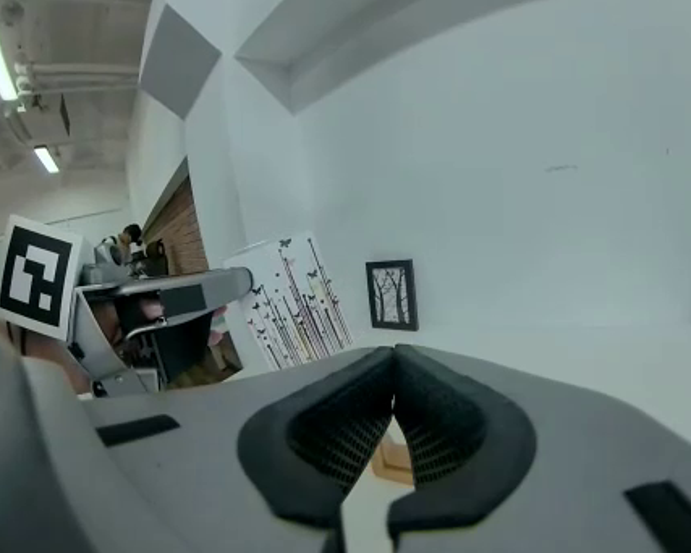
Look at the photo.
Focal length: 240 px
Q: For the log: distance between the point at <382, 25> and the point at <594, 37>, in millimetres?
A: approximately 402 millimetres
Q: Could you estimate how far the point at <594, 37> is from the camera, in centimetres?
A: approximately 12.8 centimetres
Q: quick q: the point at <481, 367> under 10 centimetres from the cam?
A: yes
